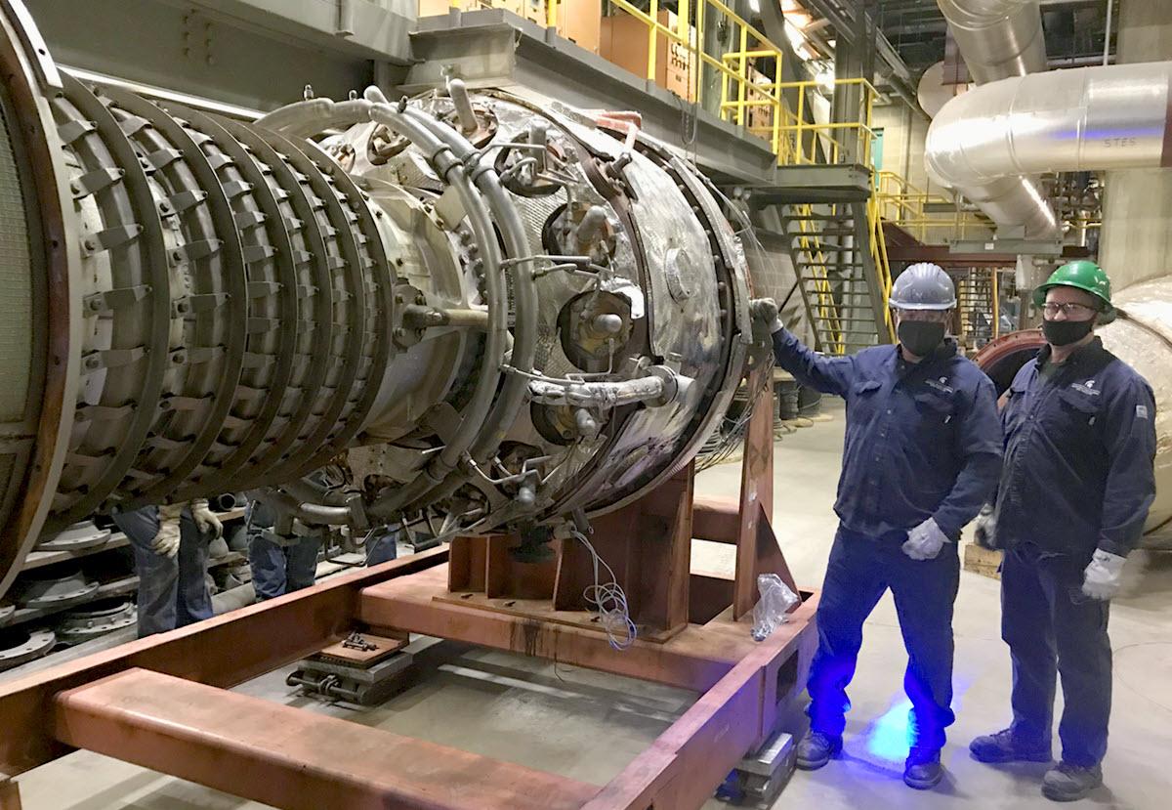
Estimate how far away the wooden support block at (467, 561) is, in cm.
371.5
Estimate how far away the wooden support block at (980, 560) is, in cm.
541.4
